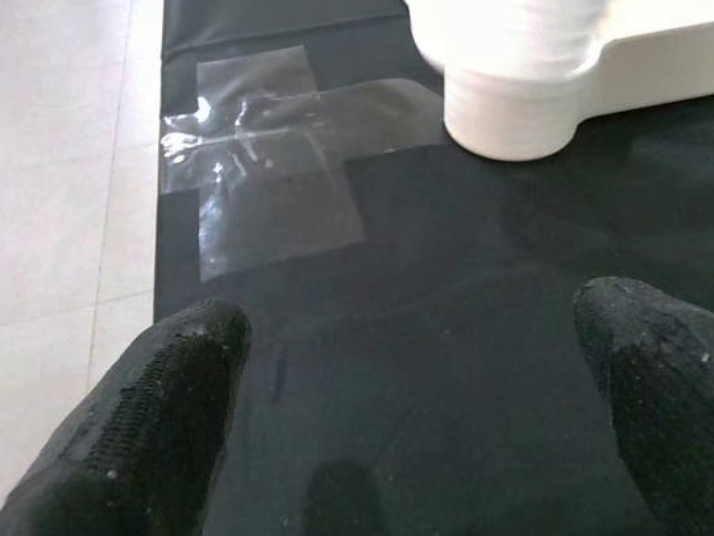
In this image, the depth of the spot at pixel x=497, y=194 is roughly 21.0 centimeters.
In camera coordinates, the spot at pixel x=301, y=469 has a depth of 15.5 centimeters.
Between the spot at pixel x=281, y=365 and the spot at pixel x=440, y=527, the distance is 6.8 centimeters.
